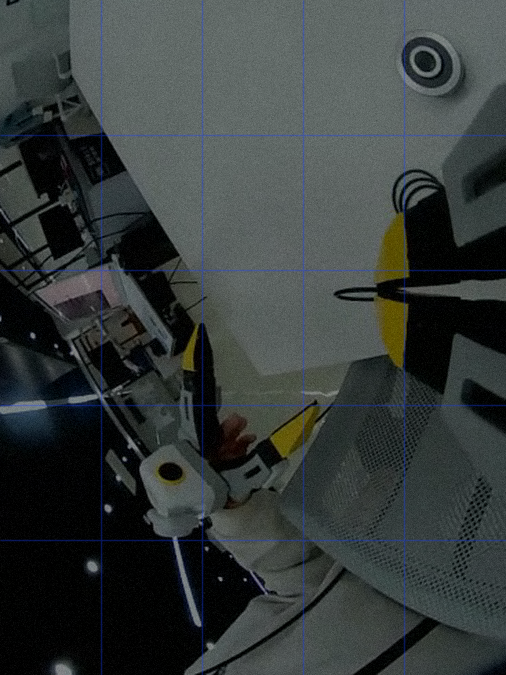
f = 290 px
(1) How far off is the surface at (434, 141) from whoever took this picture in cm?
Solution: That's 12.4 cm.
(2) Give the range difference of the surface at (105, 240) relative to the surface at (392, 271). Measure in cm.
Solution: About 210.5 cm further away.
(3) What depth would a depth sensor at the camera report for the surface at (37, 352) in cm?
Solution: It's roughly 57.8 cm from the lens.
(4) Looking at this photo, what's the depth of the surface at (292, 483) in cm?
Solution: 29.3 cm, roughly.
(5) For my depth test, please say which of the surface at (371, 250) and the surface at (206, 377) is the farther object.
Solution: The surface at (206, 377), by depth.
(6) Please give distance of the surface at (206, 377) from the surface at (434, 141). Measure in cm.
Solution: It comes to 28.0 cm.
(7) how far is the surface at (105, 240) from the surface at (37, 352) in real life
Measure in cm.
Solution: I'd say 197.7 cm.
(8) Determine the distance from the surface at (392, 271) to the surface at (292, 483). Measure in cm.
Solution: Around 27.6 cm, point to point.
